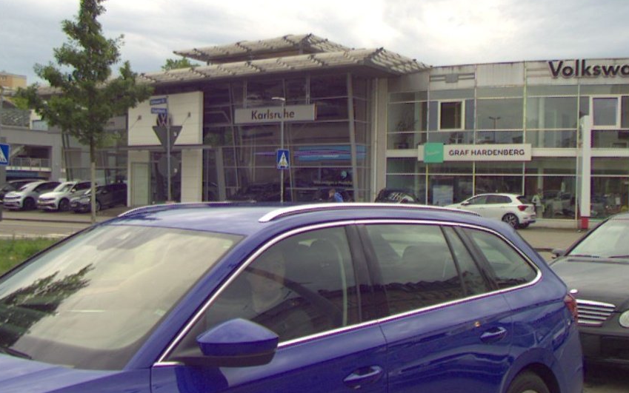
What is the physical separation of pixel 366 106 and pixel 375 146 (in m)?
2.03

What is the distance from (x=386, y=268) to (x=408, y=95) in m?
35.5

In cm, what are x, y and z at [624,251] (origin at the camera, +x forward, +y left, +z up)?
(853, -334, -57)

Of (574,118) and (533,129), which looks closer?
(533,129)

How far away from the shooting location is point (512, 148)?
3477 centimetres

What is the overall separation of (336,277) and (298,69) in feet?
105

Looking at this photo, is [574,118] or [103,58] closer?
[103,58]

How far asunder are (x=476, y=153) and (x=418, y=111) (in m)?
3.90

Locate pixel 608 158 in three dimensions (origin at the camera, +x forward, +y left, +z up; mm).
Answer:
(35457, -13191, 1664)

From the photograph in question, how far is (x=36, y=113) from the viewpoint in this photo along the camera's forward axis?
51.5ft

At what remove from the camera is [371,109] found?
1490 inches

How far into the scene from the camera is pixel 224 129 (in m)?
41.8

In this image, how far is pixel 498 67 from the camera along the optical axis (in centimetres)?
3520

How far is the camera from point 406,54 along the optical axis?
33.6 m

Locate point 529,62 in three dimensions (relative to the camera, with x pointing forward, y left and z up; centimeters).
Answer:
(3476, -957, 585)

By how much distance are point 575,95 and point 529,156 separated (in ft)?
16.1

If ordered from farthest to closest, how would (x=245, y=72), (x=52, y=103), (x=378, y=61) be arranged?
(x=245, y=72)
(x=378, y=61)
(x=52, y=103)

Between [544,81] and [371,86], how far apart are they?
316 inches

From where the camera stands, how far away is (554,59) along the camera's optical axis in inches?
1354

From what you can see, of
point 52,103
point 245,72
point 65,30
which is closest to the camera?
point 52,103

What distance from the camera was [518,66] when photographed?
34.9 m

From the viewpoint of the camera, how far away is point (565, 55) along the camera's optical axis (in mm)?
34385

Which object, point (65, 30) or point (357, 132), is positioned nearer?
point (65, 30)
